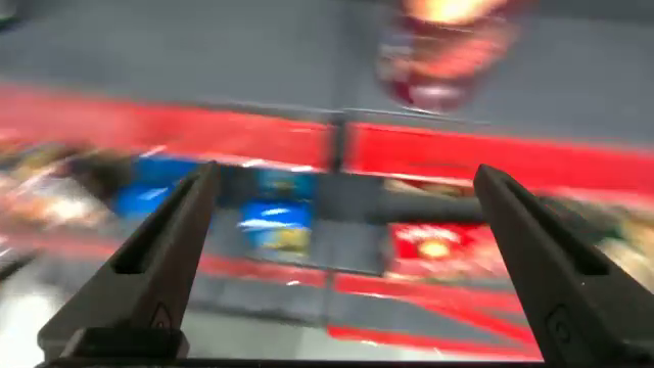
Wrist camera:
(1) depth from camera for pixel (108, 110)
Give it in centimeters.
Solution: 24.7 cm from the camera.
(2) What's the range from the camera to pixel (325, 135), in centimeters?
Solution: Roughly 23.8 cm from the viewpoint.
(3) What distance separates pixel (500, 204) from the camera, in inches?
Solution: 4.2 in, roughly.
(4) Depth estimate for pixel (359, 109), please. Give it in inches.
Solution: Around 9.2 in.
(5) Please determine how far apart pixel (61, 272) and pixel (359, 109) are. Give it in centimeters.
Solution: Estimated: 111.8 cm.
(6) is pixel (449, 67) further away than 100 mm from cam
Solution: yes
